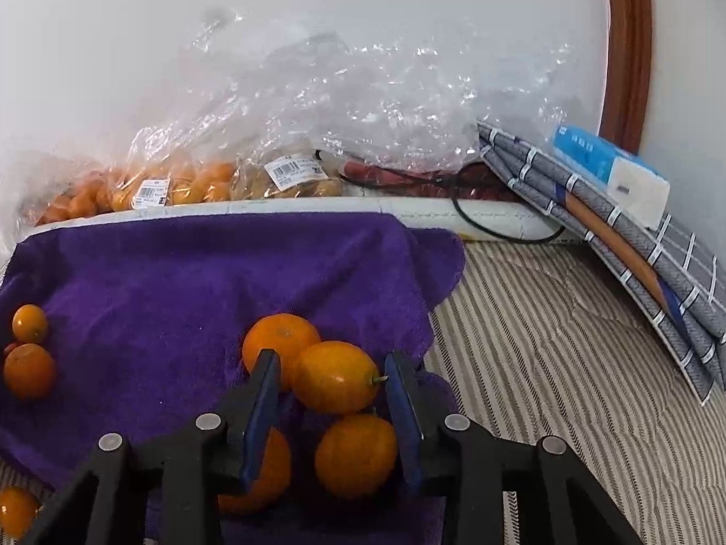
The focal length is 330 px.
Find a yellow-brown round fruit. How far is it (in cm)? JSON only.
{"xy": [336, 376], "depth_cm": 12.3}
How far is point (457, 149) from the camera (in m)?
0.257
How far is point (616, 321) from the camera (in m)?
0.186
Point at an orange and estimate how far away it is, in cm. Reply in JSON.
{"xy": [357, 451], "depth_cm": 10.8}
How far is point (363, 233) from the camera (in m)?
0.221
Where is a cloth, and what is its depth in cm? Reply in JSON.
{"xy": [150, 307], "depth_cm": 21.1}
